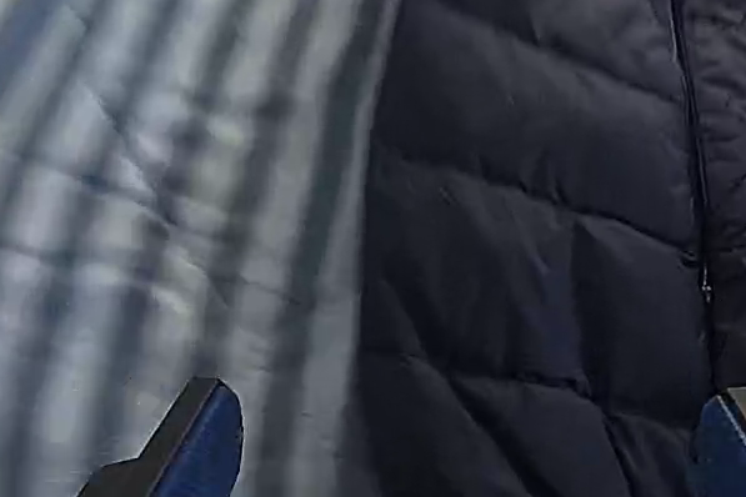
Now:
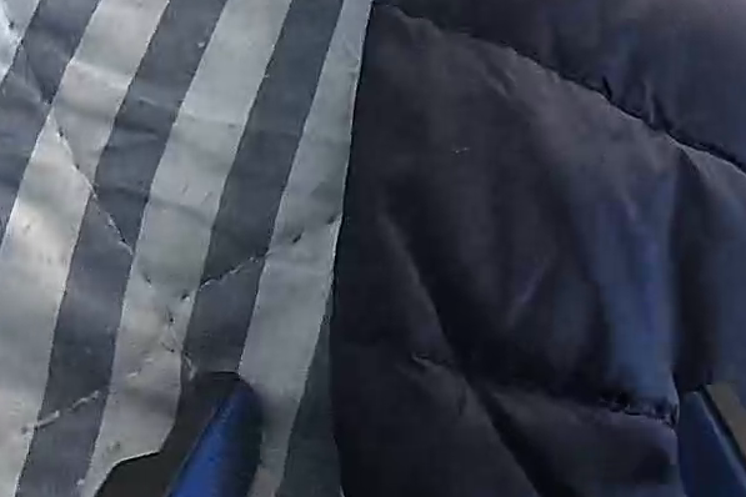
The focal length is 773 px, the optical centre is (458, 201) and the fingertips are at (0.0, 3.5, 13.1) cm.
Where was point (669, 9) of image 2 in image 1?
[568, 125]
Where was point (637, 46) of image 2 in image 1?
[543, 154]
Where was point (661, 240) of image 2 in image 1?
[564, 277]
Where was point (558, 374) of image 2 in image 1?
[495, 364]
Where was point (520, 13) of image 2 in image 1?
[457, 146]
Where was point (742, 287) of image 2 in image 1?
[632, 304]
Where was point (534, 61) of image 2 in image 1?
[468, 175]
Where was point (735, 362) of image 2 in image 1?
[629, 353]
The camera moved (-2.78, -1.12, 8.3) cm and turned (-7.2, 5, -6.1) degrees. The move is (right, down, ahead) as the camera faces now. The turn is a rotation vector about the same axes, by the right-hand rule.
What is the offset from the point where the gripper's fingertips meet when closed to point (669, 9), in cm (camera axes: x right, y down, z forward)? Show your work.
Match in image 1: (568, 125)
Lens distortion: small
With the camera's turn undone = (568, 125) rotated by (7.2, -5, 6.1) degrees = (514, 35)
Shift in x = 514 − 669 = -155 px
Pixels from centre = 514 − 458 = 56 px
Depth = (focal length × move right − pixels from centre × move ahead) ÷ shift = (773 × (-2.78) − 56 × 8.3) ÷ (-155) = (-2148.94 − 464.8) ÷ (-155) = -2613.74 ÷ (-155) = 16.9 cm
Right of the camera ≈ 4.8 cm
Down from the camera ≈ -4.4 cm
Offset = (right, down, depth) − fingertips = (4.8, -4.4, 16.9) − (0.0, 3.5, 13.1) = (4.8, -7.9, 3.8) cm
Is that point where the fingertips would close? no
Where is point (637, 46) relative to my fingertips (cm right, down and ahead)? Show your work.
Match in image 1: (543, 154)
Lens distortion: small
With the camera's turn undone = (543, 154) rotated by (7.2, -5, 6.1) degrees = (486, 62)
Shift in x = 486 − 637 = -151 px
Pixels from centre = 486 − 458 = 28 px
Depth = (focal length × move right − pixels from centre × move ahead) ÷ shift = (773 × (-2.78) − 28 × 8.3) ÷ (-151) = (-2148.94 − 232.4) ÷ (-151) = -2381.34 ÷ (-151) = 15.8 cm
Right of the camera ≈ 3.8 cm
Down from the camera ≈ -3.3 cm
Offset = (right, down, depth) − fingertips = (3.8, -3.3, 15.8) − (0.0, 3.5, 13.1) = (3.8, -6.8, 2.7) cm
Is that point where the fingertips would close? no
